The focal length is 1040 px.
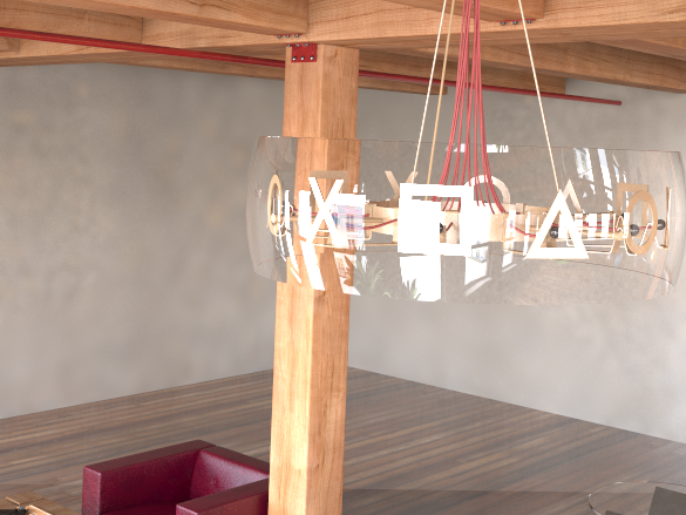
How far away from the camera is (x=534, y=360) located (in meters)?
10.4

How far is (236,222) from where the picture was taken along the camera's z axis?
11.3m

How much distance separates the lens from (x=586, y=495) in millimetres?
7915

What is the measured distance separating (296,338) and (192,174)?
542 cm

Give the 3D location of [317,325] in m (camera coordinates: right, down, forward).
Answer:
(-0.14, 0.36, 5.67)

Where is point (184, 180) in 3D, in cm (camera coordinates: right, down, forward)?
(-163, -80, 1076)

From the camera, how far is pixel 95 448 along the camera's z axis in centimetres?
879

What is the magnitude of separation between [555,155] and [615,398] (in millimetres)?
8705

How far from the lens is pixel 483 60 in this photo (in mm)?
6568

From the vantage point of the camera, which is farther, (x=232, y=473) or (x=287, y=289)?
(x=232, y=473)

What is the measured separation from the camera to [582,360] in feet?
32.9

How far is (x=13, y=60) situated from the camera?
778cm

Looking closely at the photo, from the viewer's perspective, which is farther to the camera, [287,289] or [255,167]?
[287,289]

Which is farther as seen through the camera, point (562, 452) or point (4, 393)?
point (4, 393)

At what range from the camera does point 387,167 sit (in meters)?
1.56

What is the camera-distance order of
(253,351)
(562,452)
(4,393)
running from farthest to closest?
(253,351) → (4,393) → (562,452)

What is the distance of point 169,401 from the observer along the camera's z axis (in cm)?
1037

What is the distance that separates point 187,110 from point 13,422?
3415 mm

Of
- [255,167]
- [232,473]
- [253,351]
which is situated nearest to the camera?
[255,167]

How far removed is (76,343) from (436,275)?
8951mm

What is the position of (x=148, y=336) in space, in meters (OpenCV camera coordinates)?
(-1.94, 0.77, 10.66)

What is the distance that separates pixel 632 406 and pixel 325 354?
4907mm

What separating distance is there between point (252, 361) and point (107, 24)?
20.0 feet
